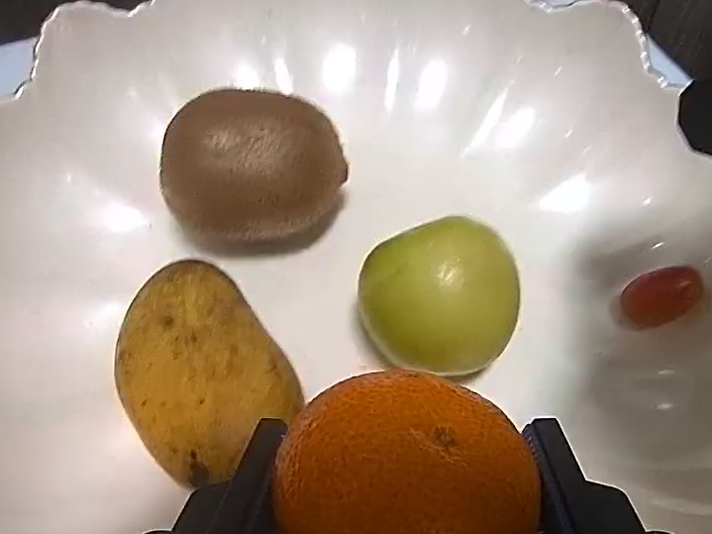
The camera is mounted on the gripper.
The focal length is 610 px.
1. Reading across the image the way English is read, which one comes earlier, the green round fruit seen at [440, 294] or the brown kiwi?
the brown kiwi
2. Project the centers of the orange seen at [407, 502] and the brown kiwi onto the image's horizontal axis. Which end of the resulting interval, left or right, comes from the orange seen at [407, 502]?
right
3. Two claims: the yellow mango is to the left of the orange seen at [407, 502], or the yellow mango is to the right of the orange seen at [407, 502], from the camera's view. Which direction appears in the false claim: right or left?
right
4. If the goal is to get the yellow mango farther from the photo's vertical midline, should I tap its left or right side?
right
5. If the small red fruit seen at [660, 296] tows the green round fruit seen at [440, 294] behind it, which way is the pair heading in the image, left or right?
right
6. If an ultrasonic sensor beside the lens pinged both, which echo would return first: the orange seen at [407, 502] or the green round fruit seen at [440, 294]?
the orange
